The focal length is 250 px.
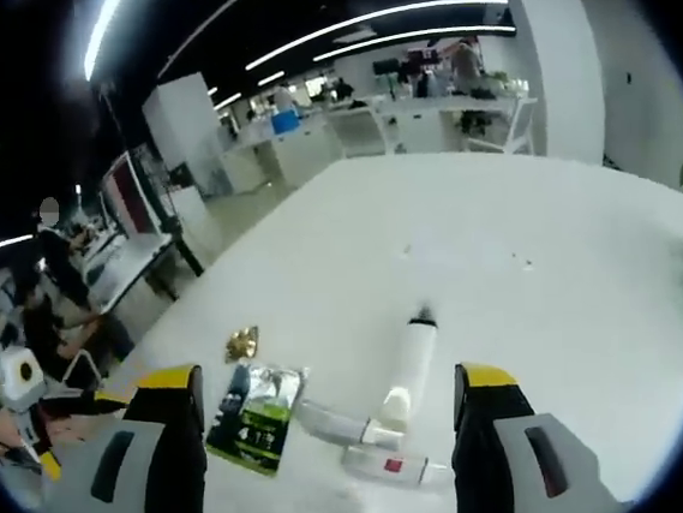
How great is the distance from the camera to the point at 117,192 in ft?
1.73

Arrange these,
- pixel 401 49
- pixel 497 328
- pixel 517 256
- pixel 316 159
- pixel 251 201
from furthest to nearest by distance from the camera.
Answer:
pixel 401 49
pixel 251 201
pixel 316 159
pixel 517 256
pixel 497 328

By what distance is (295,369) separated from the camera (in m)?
0.33

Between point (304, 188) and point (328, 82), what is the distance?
17.232ft

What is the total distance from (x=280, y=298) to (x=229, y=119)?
5.50 meters

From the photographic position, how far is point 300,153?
264.5 cm

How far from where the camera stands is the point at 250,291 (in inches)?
19.60

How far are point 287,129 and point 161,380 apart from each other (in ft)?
10.31

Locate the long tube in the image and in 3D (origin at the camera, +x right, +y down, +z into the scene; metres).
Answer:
(409, 363), at (0.076, 0.117, 0.256)

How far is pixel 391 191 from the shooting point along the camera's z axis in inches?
26.91

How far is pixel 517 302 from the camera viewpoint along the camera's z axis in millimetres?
302

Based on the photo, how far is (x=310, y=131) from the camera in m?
2.41

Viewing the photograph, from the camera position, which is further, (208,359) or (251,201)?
(251,201)

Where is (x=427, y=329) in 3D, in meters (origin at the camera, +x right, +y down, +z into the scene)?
(0.103, 0.087, 0.282)

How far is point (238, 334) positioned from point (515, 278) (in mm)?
472

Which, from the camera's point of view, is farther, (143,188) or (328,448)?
(143,188)

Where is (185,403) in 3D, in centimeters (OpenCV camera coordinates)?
(-5.3, 5.1, 6.5)

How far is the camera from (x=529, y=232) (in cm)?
40.1
